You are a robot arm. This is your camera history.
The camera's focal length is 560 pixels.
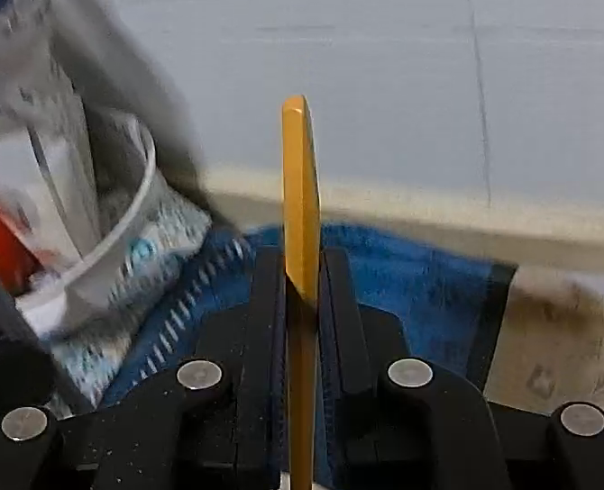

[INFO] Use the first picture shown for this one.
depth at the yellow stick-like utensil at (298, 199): 10.7 centimetres.
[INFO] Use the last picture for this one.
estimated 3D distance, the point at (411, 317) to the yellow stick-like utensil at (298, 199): 26.6 centimetres.
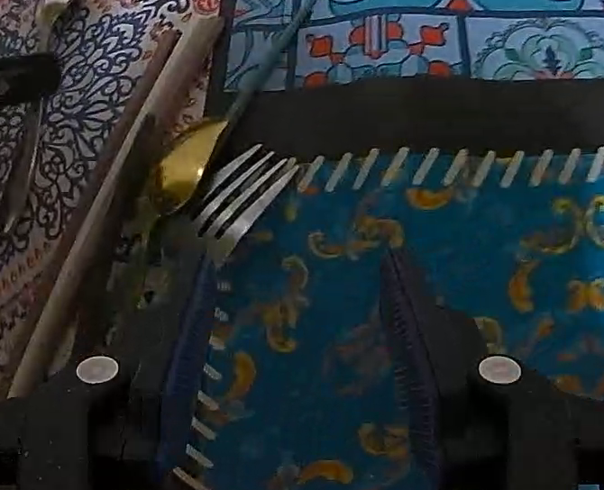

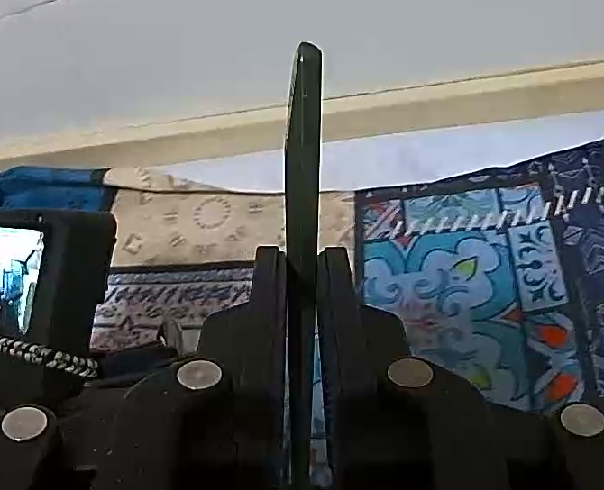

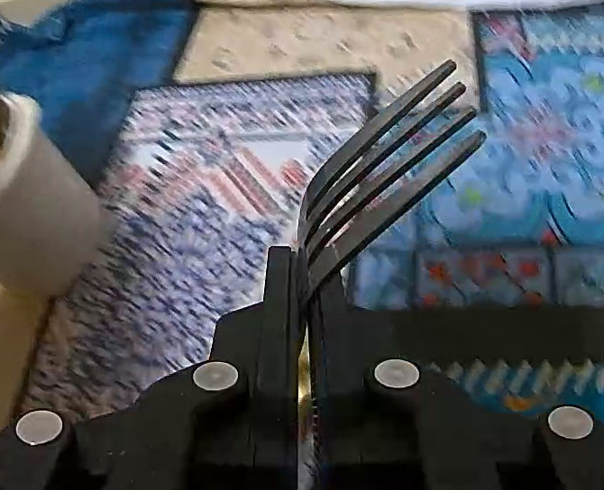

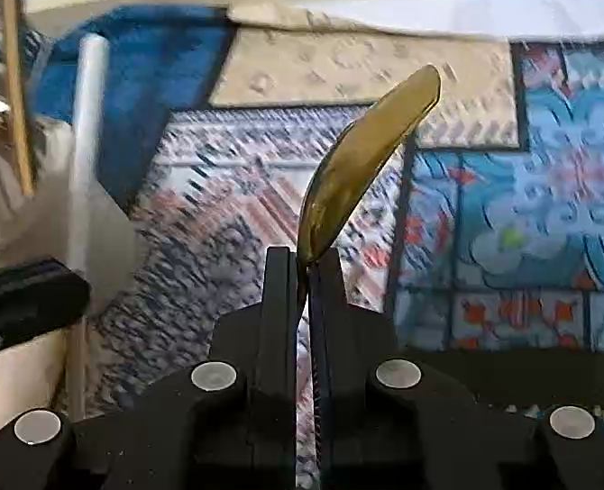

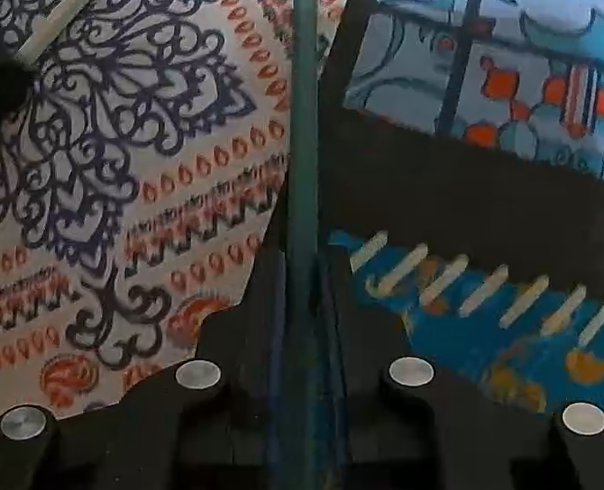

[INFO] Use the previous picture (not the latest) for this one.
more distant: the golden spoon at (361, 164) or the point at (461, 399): The golden spoon at (361, 164).
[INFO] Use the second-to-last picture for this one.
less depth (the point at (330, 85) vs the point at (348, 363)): The point at (348, 363).
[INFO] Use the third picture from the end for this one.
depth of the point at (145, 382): 27.0 centimetres.
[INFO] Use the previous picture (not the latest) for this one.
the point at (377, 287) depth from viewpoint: 27.9 centimetres.
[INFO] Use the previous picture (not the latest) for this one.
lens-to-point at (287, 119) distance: 35.2 centimetres.
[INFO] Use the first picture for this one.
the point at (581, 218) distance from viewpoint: 31.0 centimetres.
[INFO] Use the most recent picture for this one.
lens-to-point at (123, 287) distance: 13.6 centimetres.
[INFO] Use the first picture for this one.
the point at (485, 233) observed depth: 33.5 centimetres.
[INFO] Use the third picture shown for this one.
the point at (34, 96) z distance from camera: 42.6 centimetres.
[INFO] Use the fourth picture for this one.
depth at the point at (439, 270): 26.1 centimetres.
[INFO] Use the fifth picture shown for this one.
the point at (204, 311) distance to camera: 29.9 centimetres.
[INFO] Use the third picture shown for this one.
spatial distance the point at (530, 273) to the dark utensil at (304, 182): 24.8 centimetres.
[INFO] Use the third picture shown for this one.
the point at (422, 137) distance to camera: 39.7 centimetres.
